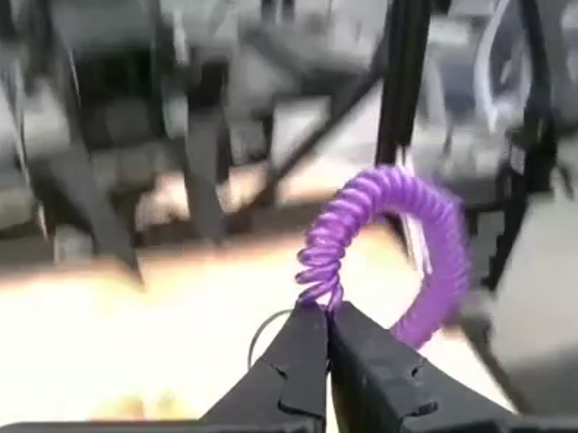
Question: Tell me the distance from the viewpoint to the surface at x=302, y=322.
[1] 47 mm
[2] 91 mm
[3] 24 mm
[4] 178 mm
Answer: [2]

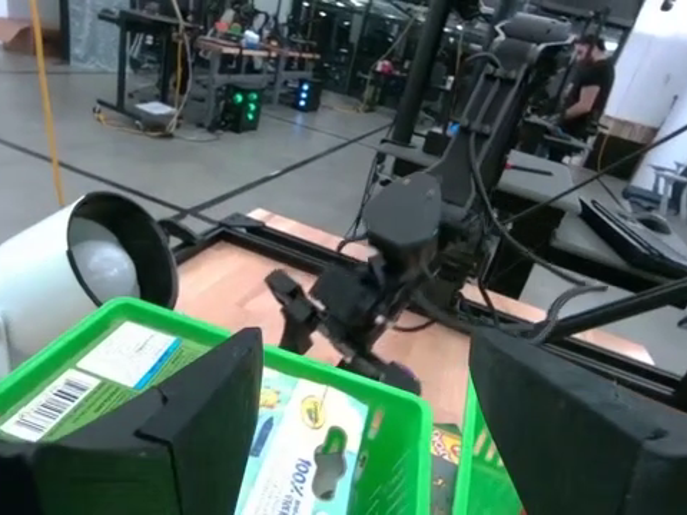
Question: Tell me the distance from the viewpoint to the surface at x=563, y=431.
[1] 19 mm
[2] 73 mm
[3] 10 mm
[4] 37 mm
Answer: [2]

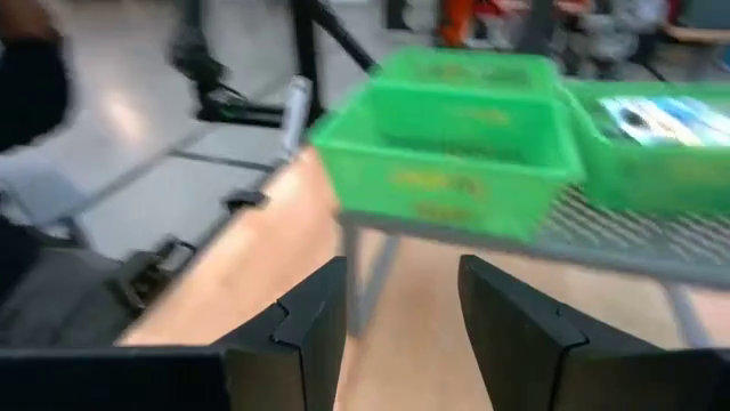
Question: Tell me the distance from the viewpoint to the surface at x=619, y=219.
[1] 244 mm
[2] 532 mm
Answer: [1]

